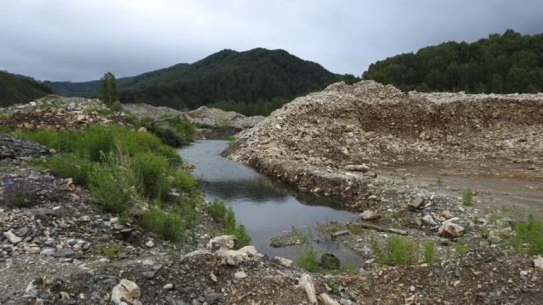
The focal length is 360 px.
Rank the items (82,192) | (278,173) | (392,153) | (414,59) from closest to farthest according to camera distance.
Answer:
(82,192) → (278,173) → (392,153) → (414,59)

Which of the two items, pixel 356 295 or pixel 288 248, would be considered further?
pixel 288 248

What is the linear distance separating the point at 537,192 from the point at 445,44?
209ft

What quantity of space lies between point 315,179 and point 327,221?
10.8 ft

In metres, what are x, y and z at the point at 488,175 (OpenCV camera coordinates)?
(7.47, 0.79, 12.30)

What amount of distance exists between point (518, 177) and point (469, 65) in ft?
156

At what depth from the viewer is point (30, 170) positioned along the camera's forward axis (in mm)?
7477

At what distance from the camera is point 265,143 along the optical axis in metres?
17.5

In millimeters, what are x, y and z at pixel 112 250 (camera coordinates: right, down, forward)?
(-2121, 1304, 4770)

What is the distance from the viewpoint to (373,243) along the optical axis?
6121 millimetres

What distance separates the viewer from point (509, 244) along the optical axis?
5746 millimetres

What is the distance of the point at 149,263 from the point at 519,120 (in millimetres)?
20406

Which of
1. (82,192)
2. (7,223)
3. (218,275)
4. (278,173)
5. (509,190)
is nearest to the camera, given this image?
(218,275)

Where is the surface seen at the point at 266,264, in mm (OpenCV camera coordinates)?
(-67, 1546, 4941)

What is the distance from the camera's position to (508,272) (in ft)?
14.1

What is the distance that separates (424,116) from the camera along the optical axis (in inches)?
771

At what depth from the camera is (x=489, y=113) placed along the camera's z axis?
1908 cm

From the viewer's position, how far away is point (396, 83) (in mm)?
56094

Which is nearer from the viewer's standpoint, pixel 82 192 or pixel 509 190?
pixel 82 192

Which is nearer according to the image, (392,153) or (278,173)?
(278,173)

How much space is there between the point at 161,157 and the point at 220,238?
17.2 ft

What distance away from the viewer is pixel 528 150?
15.5 meters

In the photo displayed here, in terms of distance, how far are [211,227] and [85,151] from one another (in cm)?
466
